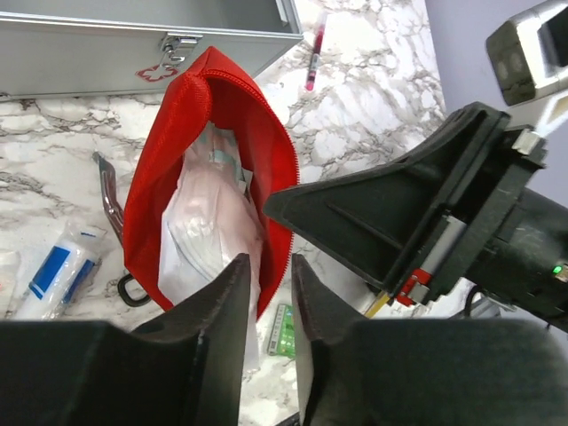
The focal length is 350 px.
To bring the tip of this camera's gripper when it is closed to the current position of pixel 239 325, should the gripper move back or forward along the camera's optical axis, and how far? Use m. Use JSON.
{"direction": "back", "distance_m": 0.033}

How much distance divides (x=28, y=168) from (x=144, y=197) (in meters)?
0.188

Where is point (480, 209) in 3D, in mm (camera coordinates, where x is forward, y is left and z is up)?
(155, -87, 4)

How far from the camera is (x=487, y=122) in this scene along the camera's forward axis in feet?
0.510

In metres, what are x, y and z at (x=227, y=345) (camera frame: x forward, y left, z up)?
(0.095, 0.016, -0.035)

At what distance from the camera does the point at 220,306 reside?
0.089m

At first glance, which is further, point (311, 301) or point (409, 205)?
point (409, 205)

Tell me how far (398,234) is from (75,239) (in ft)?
0.849

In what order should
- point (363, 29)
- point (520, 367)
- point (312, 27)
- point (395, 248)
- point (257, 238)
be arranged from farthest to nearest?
point (363, 29) > point (312, 27) > point (257, 238) > point (395, 248) > point (520, 367)

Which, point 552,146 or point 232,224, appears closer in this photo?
point 232,224

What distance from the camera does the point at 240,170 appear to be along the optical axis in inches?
8.41

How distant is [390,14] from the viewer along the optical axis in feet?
2.200

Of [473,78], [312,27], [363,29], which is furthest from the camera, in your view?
[473,78]

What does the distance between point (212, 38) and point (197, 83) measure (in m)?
0.158

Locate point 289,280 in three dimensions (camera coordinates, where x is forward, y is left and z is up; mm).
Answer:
(441, -3, -79)

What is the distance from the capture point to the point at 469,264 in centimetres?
15.7

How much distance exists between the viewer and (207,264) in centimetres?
17.6

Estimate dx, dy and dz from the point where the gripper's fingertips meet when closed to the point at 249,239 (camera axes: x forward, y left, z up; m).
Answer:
(0.056, 0.015, 0.006)

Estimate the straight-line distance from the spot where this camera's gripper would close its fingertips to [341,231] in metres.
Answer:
0.054

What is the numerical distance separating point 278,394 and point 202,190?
31.7 cm

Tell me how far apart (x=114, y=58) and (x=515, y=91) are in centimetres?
27.6

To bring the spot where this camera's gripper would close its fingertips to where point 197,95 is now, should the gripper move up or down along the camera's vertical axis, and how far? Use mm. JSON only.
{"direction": "up", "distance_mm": 73}

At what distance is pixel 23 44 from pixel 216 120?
13.8 cm

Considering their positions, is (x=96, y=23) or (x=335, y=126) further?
(x=335, y=126)

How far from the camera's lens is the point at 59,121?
307 millimetres

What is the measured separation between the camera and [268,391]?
40.3 cm

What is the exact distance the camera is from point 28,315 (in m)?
0.258
